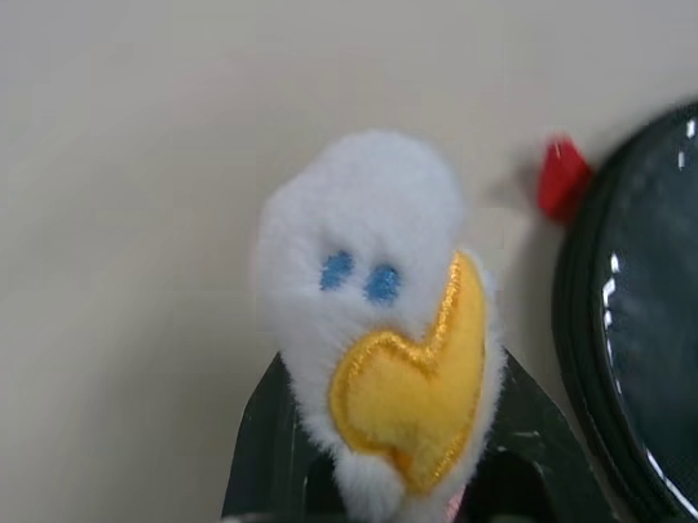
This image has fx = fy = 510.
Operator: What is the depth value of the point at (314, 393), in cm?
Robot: 6.4
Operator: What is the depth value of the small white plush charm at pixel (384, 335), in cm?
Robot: 6.3
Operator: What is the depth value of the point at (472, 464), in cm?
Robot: 6.3
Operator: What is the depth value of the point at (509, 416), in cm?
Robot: 6.8
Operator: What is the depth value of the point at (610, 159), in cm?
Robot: 16.5
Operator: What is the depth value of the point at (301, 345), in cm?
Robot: 6.5
